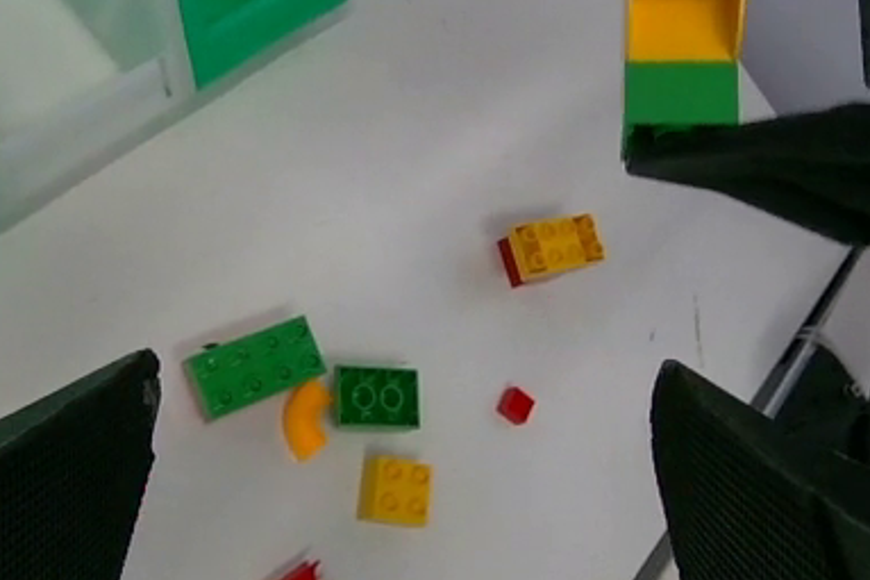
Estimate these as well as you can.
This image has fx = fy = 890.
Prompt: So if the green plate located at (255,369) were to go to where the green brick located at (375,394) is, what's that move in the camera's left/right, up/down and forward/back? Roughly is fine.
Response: Right: 55 mm, then down: 18 mm, then forward: 41 mm.

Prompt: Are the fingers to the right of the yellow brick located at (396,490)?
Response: Yes.

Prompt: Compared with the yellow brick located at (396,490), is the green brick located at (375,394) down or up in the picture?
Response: Up.

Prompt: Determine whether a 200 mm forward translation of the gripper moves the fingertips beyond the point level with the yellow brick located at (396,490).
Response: Yes.

